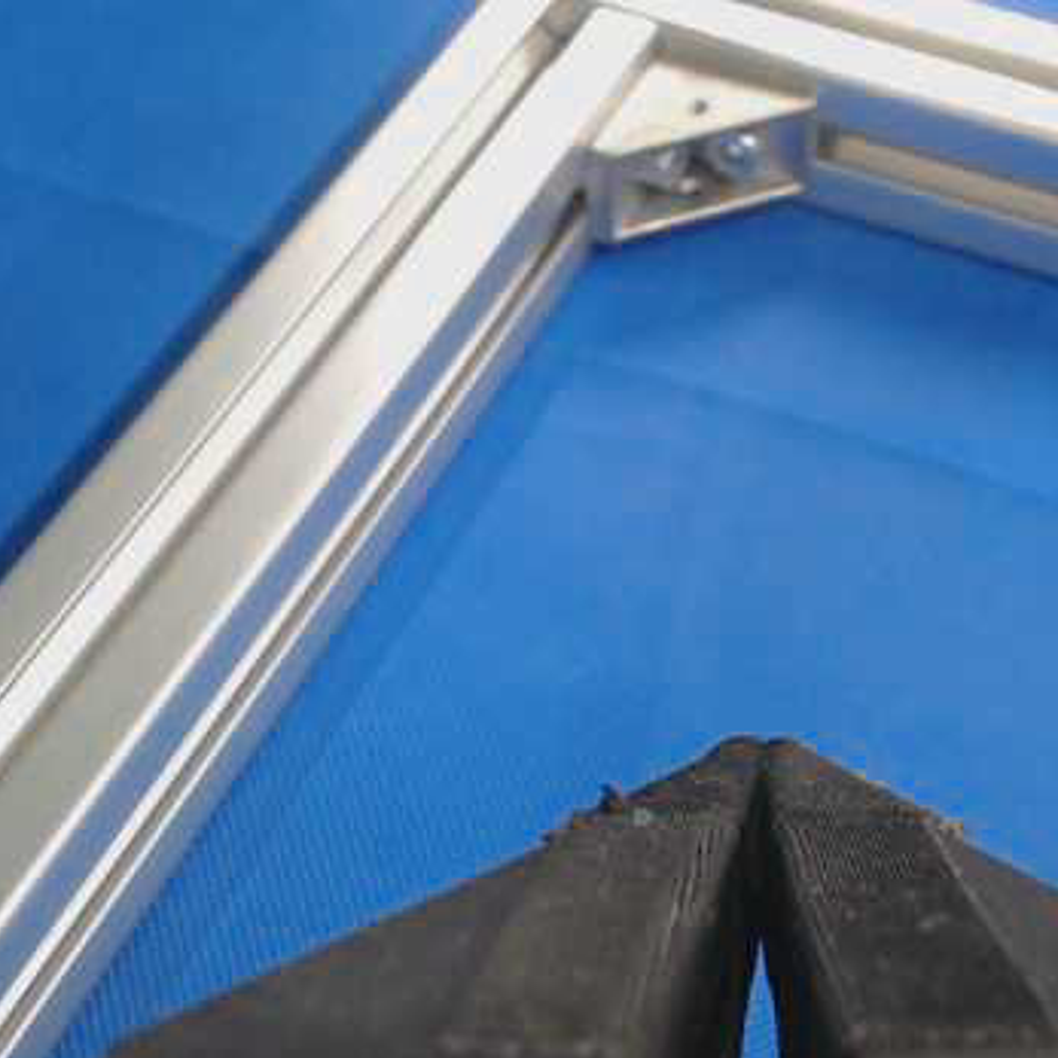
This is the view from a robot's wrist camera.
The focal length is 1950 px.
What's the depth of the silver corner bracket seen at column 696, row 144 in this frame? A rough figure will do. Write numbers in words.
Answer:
thirty-one centimetres
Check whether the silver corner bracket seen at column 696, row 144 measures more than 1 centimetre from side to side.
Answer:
yes
